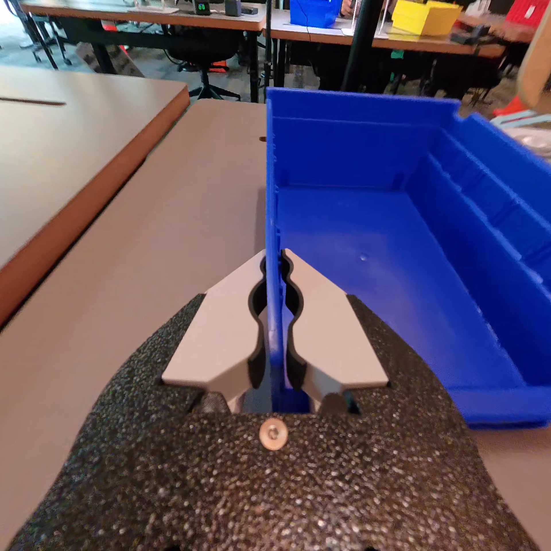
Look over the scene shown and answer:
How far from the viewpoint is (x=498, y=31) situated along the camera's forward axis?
118.7 cm

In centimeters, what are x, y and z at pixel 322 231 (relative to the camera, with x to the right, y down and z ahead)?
(5.3, -5.0, 26.1)

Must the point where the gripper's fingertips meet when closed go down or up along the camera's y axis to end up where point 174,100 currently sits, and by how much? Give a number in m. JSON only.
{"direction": "up", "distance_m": 0.304}

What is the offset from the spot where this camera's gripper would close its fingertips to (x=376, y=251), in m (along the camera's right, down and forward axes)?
(0.108, -0.012, 0.095)

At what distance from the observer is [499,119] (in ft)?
1.372

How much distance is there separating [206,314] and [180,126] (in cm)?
45.1

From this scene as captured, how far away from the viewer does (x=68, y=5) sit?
1.182 meters

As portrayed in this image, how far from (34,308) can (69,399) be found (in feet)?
0.298

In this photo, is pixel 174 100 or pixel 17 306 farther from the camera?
pixel 174 100

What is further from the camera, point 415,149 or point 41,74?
point 41,74

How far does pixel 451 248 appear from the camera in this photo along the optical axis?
0.244m

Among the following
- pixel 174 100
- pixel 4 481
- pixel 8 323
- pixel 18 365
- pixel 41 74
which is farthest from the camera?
pixel 41 74

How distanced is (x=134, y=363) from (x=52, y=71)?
0.733 metres

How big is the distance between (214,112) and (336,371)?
0.541 meters

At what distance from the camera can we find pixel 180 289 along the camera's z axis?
0.687ft

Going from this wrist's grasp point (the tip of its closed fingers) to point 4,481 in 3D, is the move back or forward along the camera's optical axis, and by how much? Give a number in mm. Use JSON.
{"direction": "back", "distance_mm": 25}

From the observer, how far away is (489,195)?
209 mm

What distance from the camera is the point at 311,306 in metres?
0.090

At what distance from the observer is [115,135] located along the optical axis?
32.4 centimetres

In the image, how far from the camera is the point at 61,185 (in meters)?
0.251

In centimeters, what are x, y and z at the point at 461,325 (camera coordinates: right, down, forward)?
(16.1, 4.3, 20.1)

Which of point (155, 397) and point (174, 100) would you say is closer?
point (155, 397)

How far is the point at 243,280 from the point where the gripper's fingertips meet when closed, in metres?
0.053

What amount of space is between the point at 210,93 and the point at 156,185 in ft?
8.115

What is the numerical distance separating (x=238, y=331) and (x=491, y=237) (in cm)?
24.3

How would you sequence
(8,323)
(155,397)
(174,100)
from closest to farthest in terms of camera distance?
1. (155,397)
2. (8,323)
3. (174,100)

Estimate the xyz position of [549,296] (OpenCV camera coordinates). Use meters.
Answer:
(0.193, 0.014, 0.163)
